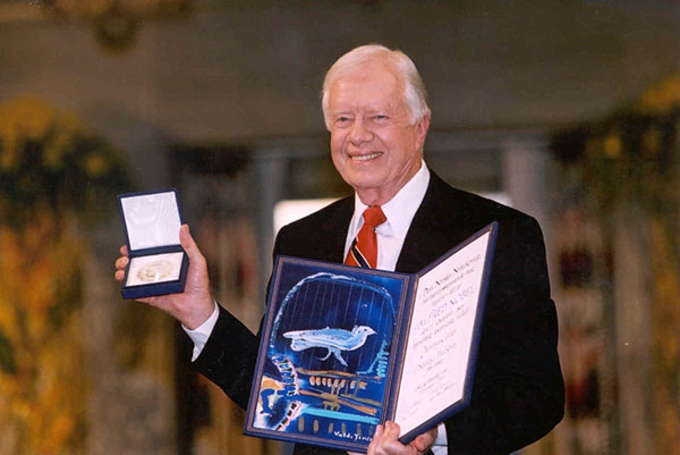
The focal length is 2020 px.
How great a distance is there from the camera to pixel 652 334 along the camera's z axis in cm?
609

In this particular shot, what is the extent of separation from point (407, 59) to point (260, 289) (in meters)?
1.22

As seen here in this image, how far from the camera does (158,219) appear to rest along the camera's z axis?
5.12 meters

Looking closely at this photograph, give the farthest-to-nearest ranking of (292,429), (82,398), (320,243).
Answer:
(82,398)
(320,243)
(292,429)

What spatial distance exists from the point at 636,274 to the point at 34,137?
2143 mm

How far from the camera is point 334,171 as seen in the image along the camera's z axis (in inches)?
251

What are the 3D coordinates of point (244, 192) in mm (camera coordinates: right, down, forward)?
(-310, -114, 6539)

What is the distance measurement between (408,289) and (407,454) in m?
0.40

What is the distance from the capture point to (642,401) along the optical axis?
6.06 metres

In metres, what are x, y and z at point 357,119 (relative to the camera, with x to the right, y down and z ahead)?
(0.05, -0.28, 5.26)

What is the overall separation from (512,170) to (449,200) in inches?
36.9

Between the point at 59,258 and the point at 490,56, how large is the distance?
1.63m

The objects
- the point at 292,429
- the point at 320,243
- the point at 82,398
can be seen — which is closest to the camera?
the point at 292,429

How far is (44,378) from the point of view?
675 centimetres

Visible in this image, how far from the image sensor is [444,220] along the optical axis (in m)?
5.23

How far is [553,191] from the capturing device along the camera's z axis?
20.2ft

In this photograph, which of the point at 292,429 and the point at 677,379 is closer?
the point at 292,429

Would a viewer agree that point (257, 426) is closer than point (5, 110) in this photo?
Yes

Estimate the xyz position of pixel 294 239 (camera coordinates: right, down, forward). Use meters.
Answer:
(-0.13, 0.04, 5.87)

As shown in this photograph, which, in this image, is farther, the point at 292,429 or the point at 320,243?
the point at 320,243

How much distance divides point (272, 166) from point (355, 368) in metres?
2.15

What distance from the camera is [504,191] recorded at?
6195 millimetres

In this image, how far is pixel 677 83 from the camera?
6.11m
